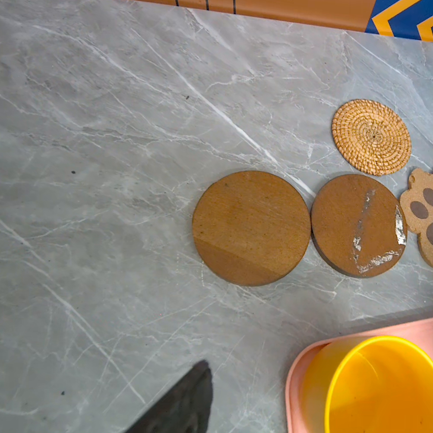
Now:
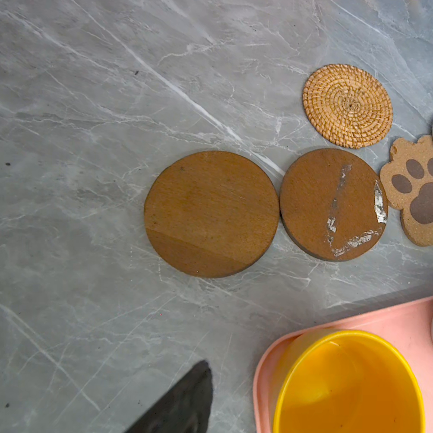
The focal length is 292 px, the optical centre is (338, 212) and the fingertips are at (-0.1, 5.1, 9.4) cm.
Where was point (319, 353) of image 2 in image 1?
[354, 359]
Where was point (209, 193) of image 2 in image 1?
[250, 209]
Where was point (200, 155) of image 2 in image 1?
[243, 174]
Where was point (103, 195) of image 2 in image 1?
[155, 205]
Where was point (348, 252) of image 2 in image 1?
[371, 269]
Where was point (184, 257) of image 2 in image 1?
[226, 265]
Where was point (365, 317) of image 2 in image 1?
[386, 331]
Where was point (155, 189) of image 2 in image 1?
[202, 202]
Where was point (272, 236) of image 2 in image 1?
[304, 251]
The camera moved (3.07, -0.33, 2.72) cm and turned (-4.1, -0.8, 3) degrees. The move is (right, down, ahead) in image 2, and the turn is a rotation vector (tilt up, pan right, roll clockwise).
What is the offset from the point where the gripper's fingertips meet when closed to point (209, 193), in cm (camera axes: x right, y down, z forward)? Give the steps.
Match in image 1: (250, 209)
Lens distortion: small
Corrected for the turn = (250, 209) rotated by (4.1, 0.8, -3) degrees = (254, 193)
Disparity in x = 254 - 209 = 45 px
Pixels from centre = 254 - 338 = -84 px
Depth = (focal length * move right - pixels from centre * move ahead) / disparity = (292 * 3.07 - (-84) * 2.72) / 45 = (896.44 - (-228.48)) / 45 = 1124.92 / 45 = 25.0 cm
Right of the camera = (x - centre x) * depth / focal length = (209 - 338) * 25.0 / 292 = -11.0 cm
Down from the camera = (y - centre y) * depth / focal length = (193 - 212) * 25.0 / 292 = -1.6 cm
From the fingertips = (right, down, depth) - fingertips = (-11.0, -1.6, 25.0) - (-0.1, 5.1, 9.4) = (-10.9, -6.7, 15.6) cm
Is that point where the fingertips would close? no
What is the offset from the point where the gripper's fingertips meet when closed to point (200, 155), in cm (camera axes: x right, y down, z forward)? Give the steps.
Match in image 1: (243, 174)
Lens distortion: small
Corrected for the turn = (243, 174) rotated by (4.1, 0.8, -3) degrees = (244, 158)
Disparity in x = 244 - 200 = 44 px
Pixels from centre = 244 - 338 = -94 px
Depth = (focal length * move right - pixels from centre * move ahead) / disparity = (292 * 3.07 - (-94) * 2.72) / 44 = (896.44 - (-255.68)) / 44 = 1152.12 / 44 = 26.2 cm
Right of the camera ~ -12.4 cm
Down from the camera ~ -4.7 cm
From the fingertips = (right, down, depth) - fingertips = (-12.4, -4.7, 26.2) - (-0.1, 5.1, 9.4) = (-12.3, -9.8, 16.8) cm
Is that point where the fingertips would close? no
